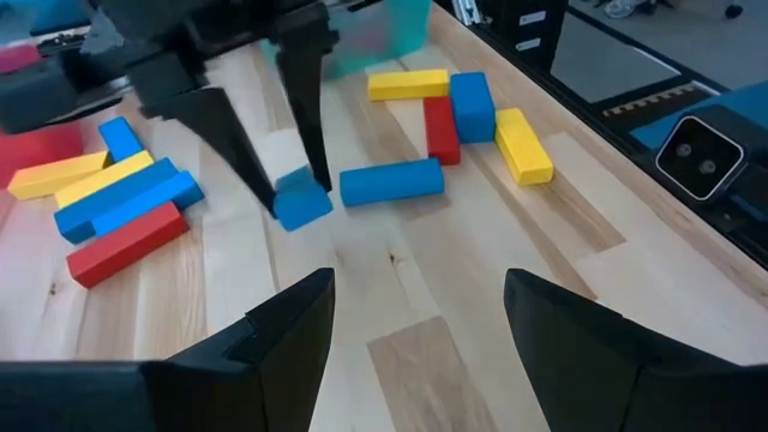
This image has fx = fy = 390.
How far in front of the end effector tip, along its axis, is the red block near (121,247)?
Around 0.143 m to go.
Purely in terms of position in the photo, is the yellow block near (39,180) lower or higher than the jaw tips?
The yellow block near (39,180) is higher in the photo.
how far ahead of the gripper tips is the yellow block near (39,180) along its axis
The yellow block near (39,180): 0.214 m.
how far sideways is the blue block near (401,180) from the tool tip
Should be 0.001 m to the left.
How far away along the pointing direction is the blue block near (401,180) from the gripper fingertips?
It's 0.176 m.
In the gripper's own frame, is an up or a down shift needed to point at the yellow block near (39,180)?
To aim directly at the yellow block near (39,180), the end effector must shift, in its own frame, down.
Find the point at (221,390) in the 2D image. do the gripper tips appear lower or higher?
The gripper tips are higher in the 2D image.
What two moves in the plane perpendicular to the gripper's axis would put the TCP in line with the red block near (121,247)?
To line the gripper up with the red block near (121,247) in its own frame, it should move 0.192 m to the left and 0.052 m down.
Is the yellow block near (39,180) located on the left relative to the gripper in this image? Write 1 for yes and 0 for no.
1
